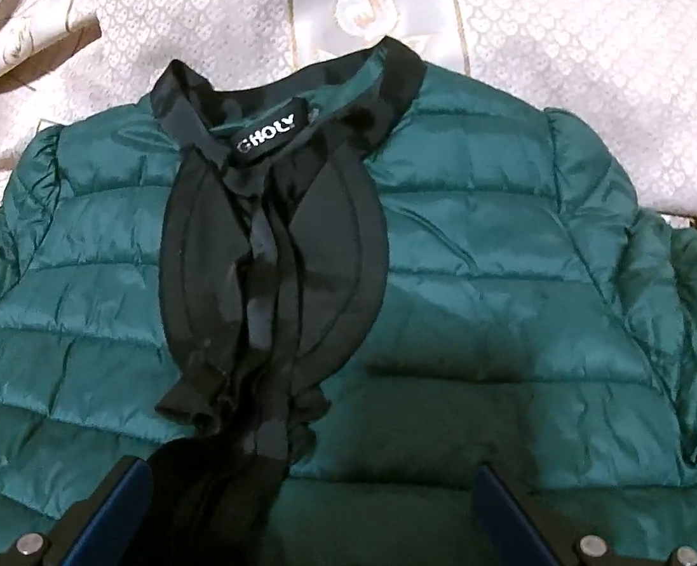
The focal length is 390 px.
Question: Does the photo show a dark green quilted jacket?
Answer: Yes

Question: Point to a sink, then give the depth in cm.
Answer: I'd need a view that shows the sink, and this one doesn't.

